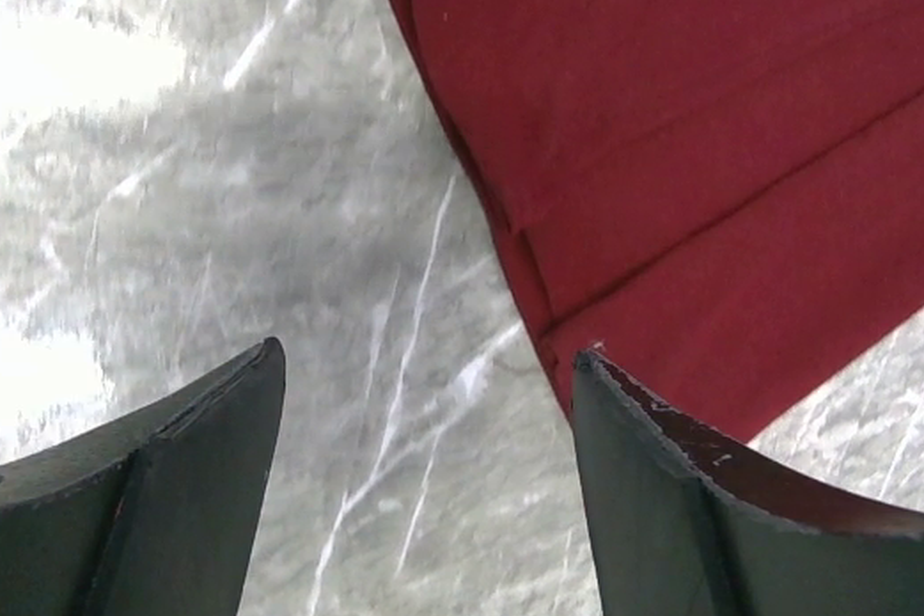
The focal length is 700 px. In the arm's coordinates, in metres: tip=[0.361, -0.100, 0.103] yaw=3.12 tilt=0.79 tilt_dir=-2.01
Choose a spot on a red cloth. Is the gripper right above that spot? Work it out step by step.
Red cloth: pixel (722, 73)
Spot straight below the gripper: (334, 290)
Offset right in the picture ≈ 0.150 m
Offset up in the picture ≈ 0.077 m
Picture right, in the arm's axes = (cos(yaw), sin(yaw)) = (cos(3.12), sin(3.12)) = (-1.000, 0.022)
Picture up, in the arm's axes = (-sin(yaw), cos(yaw)) = (-0.022, -1.000)
Move = offset right × picture right + offset up × picture up = 0.150 × (-1.000, 0.022) + 0.077 × (-0.022, -1.000) = (-0.152, -0.074) m
New position = tip + move = (0.361, -0.100) + (-0.152, -0.074) = (0.209, -0.174) m
Distance to move = √((-0.152)² + (-0.074)²) = 0.169 m
Lined up (within 0.02 m)? 0.169 ≥ 0.02, so no
